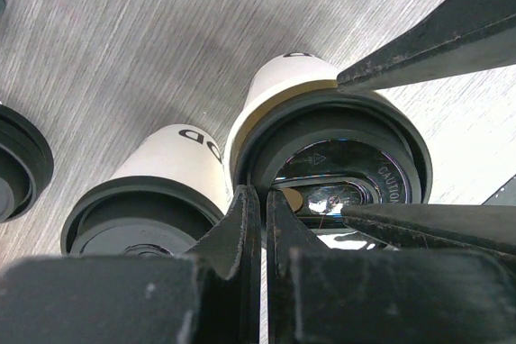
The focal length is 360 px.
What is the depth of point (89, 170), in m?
0.283
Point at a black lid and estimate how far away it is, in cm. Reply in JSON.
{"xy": [17, 163], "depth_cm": 24.3}
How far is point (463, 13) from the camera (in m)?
0.073
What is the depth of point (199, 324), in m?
0.037
